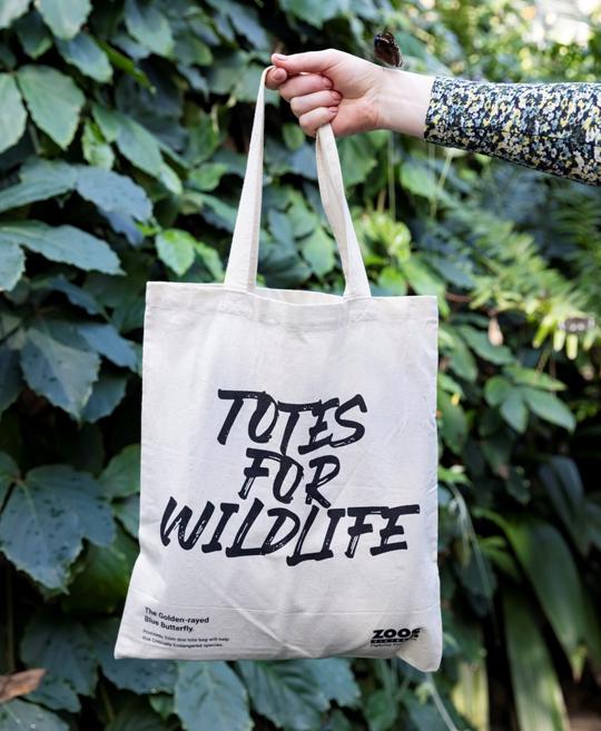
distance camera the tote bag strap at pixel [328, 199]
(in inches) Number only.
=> 68.4
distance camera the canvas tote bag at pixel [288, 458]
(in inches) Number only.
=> 64.6
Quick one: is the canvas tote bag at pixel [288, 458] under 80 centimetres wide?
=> Yes
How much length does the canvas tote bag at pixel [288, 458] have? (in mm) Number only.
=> 660
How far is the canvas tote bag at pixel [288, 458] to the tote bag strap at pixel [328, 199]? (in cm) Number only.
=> 31.9
